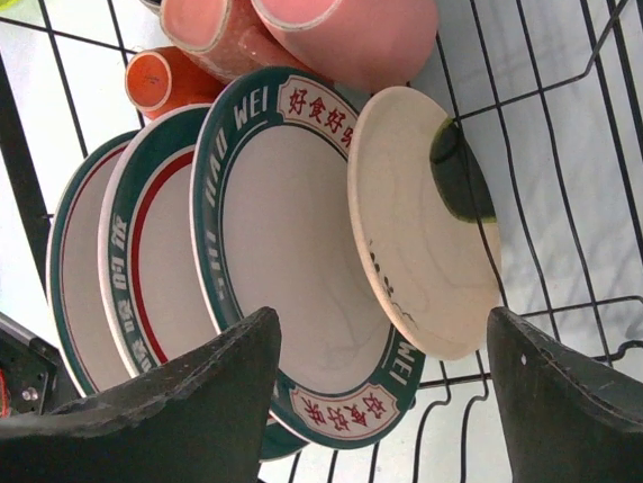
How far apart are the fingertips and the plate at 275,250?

10.5 cm

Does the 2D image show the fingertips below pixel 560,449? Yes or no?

No

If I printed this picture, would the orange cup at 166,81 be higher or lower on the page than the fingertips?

Higher

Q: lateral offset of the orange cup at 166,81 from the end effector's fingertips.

Left 13.8 cm

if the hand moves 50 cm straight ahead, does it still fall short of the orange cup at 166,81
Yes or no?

No

